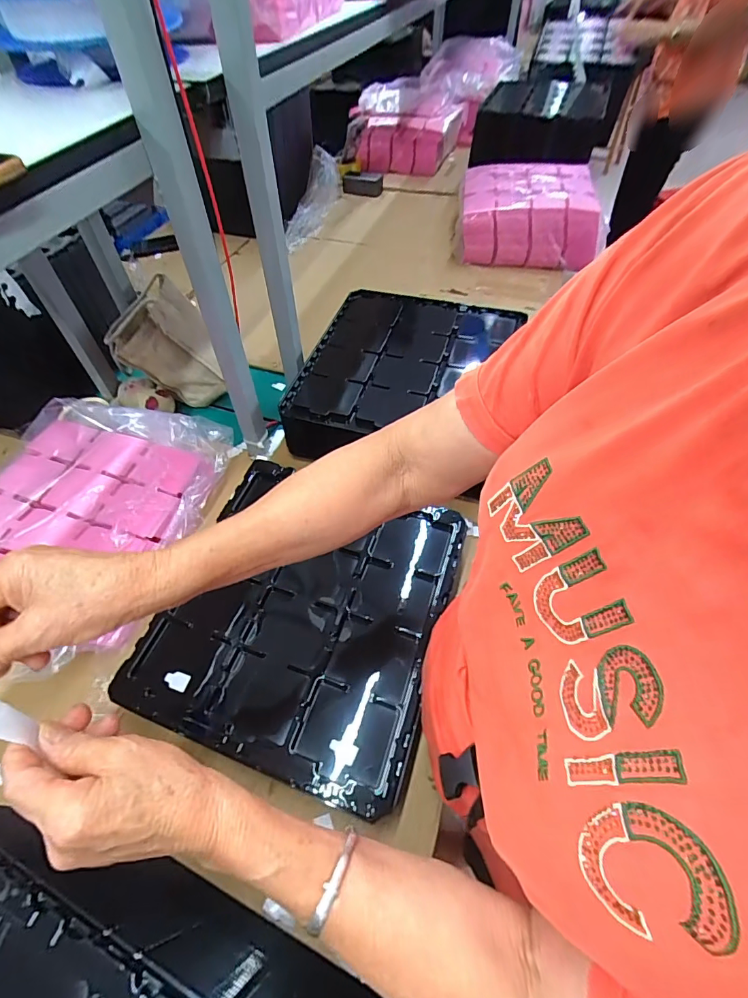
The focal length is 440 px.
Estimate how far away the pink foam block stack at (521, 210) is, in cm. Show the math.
Endpoints: (458, 217), (603, 217)
Real size ≈ 37.4 cm
Size in the image = 603 - 458 = 145 px
Distance from the camera = focal length × real size / size in the image = 440 × 37.4 / 145 = 113.5 cm
